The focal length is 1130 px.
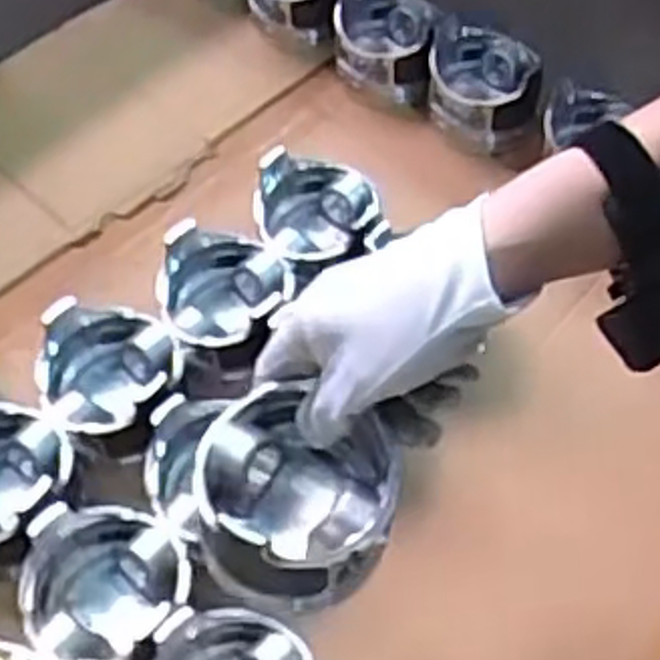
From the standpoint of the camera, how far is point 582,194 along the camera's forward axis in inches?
17.49

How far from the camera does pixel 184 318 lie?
0.744m

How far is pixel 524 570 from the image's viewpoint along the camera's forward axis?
0.681 m

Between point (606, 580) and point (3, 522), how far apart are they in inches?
14.00

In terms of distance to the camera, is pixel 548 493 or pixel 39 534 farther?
pixel 548 493

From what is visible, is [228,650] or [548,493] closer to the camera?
[228,650]

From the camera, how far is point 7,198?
85.5 cm

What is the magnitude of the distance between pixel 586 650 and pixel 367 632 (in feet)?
0.420

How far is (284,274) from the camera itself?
754mm

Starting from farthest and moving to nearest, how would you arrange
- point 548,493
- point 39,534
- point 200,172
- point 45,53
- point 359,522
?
1. point 45,53
2. point 200,172
3. point 548,493
4. point 39,534
5. point 359,522

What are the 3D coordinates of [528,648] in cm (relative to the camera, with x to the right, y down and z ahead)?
(11.4, 18.1, 65.9)

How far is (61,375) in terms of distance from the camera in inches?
29.27

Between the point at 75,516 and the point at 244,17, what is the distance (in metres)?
0.482

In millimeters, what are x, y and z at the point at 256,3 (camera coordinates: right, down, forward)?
(-62, -274, 929)

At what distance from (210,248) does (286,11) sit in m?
0.250

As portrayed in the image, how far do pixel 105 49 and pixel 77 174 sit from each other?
0.526 ft

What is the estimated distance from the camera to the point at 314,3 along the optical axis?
0.898 metres

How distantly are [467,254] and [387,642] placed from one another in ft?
0.953

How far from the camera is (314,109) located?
89.9 centimetres

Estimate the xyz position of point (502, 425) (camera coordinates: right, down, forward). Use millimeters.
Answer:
(110, 60, 722)

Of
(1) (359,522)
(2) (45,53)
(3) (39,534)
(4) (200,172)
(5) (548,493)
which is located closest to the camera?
(1) (359,522)

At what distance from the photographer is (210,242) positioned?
75.8 cm
